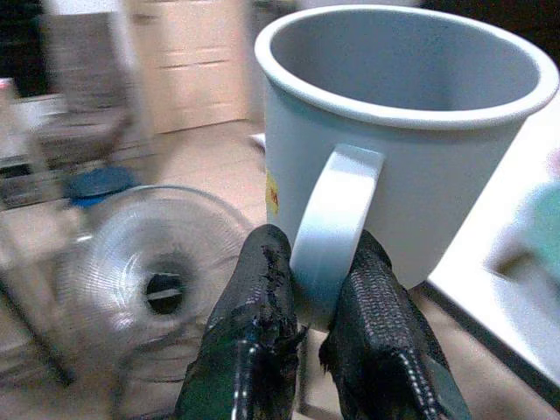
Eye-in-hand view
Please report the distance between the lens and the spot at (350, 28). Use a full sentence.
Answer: The z-distance from the camera to the spot at (350, 28) is 130 millimeters.
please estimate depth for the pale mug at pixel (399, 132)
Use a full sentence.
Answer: The distance from the camera to the pale mug at pixel (399, 132) is 79 millimeters.
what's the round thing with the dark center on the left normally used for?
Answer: it looks like a fan, which is normally used for blowing air to cool people down.
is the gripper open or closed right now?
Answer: it's closed around the handle of the mug.
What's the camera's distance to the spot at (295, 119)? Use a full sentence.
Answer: Relative to the camera, the spot at (295, 119) sits at a depth of 93 millimeters.
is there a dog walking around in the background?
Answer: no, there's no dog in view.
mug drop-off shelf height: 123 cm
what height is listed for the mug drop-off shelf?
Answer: the mug drop-off shelf height is listed as 123 cm.
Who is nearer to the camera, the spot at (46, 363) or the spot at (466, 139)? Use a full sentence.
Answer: Depth-wise, of the spot at (46, 363) and the spot at (466, 139), the nearer is the spot at (466, 139).
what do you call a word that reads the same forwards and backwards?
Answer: a palindrome
